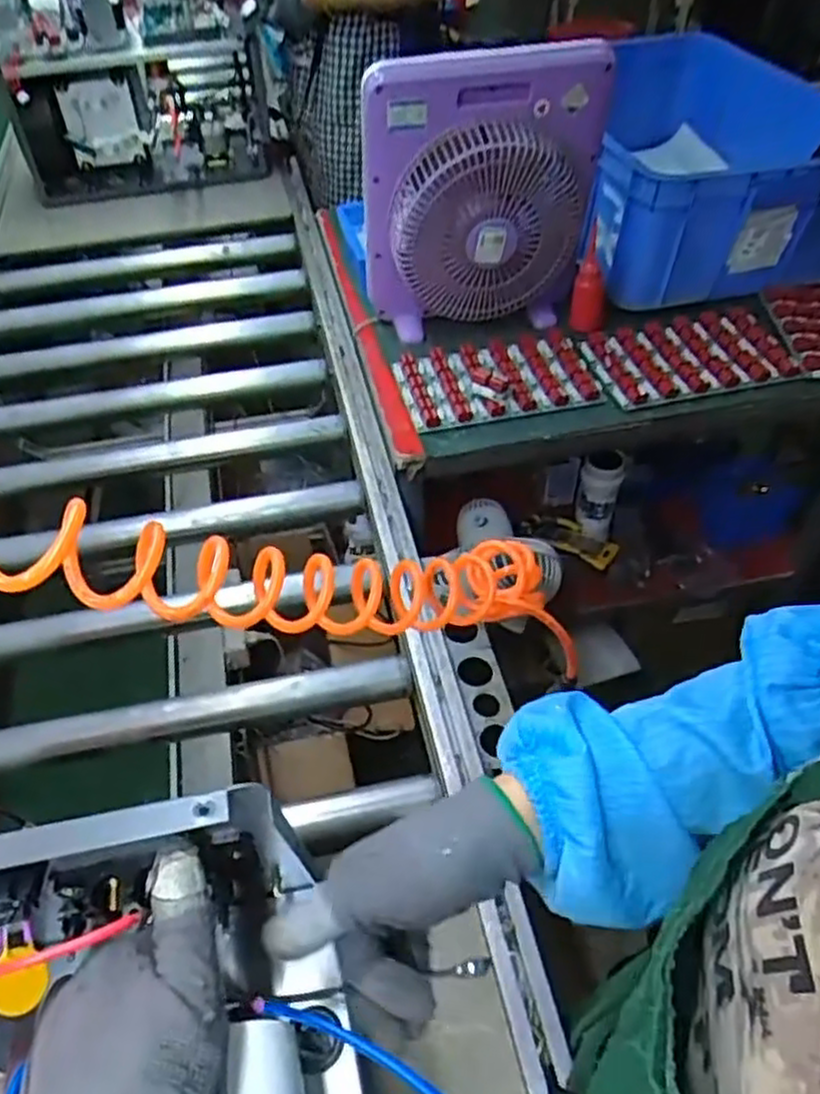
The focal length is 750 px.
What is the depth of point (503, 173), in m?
0.97
